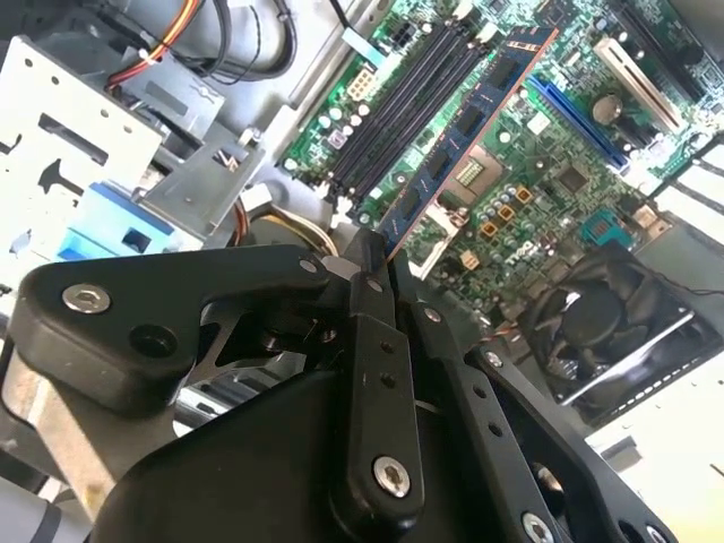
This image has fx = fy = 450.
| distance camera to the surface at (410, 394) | 0.081 meters |
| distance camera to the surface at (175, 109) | 0.280 meters |
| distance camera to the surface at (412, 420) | 0.075 meters |
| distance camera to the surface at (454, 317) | 0.394 meters |
